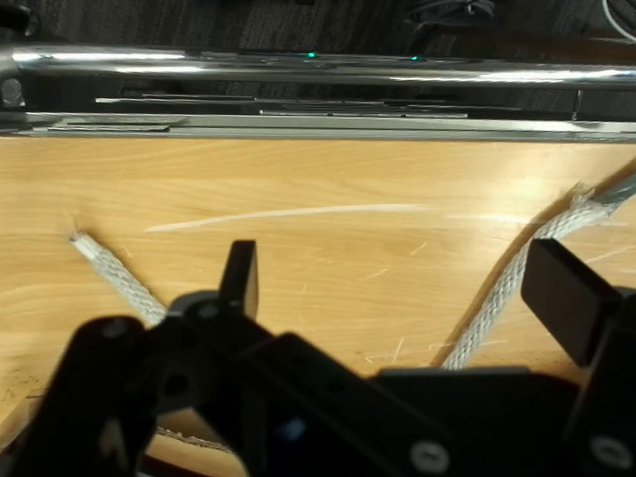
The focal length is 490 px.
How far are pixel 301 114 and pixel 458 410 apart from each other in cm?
34.2

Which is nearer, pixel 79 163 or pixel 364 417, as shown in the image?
pixel 364 417

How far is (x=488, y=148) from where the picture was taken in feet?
1.317

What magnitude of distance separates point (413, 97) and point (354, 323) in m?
0.208

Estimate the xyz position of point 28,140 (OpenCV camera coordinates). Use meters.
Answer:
(-0.216, -0.073, 0.362)

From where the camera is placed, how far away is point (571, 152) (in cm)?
41.0

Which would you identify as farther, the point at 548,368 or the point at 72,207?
the point at 548,368

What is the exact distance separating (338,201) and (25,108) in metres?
0.261

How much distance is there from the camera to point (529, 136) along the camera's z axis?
410 millimetres

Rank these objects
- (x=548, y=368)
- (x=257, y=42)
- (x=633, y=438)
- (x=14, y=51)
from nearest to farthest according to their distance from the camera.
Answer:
(x=633, y=438) < (x=14, y=51) < (x=548, y=368) < (x=257, y=42)

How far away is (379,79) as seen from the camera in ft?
1.302

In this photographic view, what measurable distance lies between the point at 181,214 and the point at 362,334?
192 mm

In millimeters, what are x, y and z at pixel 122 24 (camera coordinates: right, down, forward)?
(-420, -461, 1047)

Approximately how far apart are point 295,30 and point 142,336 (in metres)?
1.093

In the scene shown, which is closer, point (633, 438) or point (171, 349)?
point (633, 438)

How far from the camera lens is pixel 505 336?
460mm

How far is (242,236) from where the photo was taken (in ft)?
1.316

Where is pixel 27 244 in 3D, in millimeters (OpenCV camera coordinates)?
(-232, 5, 388)

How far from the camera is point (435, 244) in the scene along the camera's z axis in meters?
0.423

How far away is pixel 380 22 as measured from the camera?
109.1cm

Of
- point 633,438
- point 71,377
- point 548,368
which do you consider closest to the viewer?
point 633,438

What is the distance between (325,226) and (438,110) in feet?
0.469

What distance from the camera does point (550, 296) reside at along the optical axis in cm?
14.7
